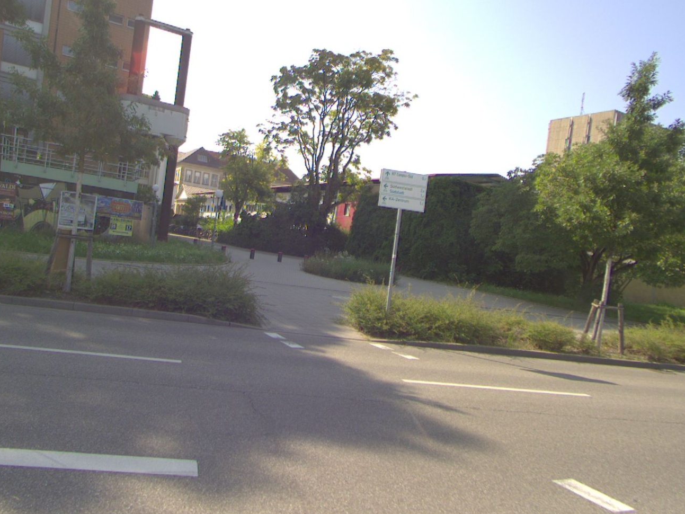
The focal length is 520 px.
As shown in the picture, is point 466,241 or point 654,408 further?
point 466,241

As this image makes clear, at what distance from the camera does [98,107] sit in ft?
28.2

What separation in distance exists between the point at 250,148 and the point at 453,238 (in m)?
25.6

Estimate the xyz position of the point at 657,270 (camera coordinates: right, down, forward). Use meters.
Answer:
(11.10, 0.45, 20.15)

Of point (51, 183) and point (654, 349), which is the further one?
point (51, 183)

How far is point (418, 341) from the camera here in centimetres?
1077

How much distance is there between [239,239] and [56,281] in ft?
120

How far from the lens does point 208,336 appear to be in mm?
8134

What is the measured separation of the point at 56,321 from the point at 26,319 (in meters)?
0.42

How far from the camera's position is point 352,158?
44.8 metres

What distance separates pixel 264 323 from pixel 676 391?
7373 mm

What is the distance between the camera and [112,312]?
8.82 metres

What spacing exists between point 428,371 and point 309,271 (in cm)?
1525

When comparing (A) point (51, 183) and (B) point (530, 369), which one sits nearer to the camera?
(B) point (530, 369)

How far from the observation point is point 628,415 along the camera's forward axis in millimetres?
7266

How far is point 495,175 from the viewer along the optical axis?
55368 millimetres

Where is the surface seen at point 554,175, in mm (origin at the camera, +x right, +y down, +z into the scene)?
(9069, -3422, 23933)

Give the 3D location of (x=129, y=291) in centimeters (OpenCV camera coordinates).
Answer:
(-395, 61, 929)

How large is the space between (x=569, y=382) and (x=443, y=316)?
10.1ft

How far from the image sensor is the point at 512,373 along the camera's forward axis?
9044mm

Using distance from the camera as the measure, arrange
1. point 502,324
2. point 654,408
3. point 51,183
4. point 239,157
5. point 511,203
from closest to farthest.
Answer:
point 654,408 → point 502,324 → point 51,183 → point 511,203 → point 239,157

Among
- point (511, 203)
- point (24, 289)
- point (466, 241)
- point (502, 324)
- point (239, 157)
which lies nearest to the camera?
point (24, 289)

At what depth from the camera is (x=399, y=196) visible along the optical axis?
1109 cm
